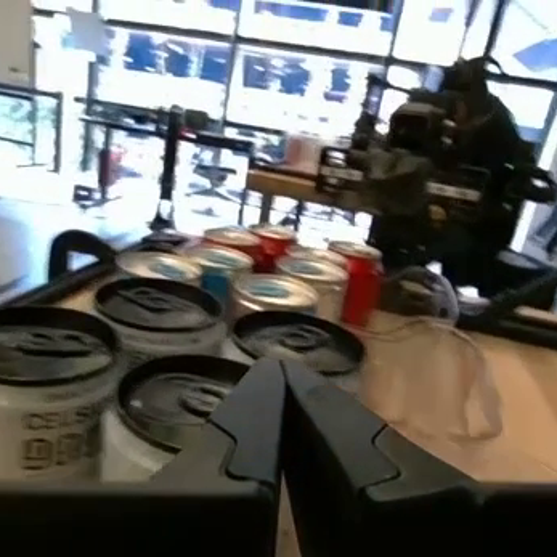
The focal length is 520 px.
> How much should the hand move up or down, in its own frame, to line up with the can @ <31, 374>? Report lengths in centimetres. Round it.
down 5 cm
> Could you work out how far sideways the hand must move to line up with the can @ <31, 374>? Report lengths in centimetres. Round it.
left 9 cm
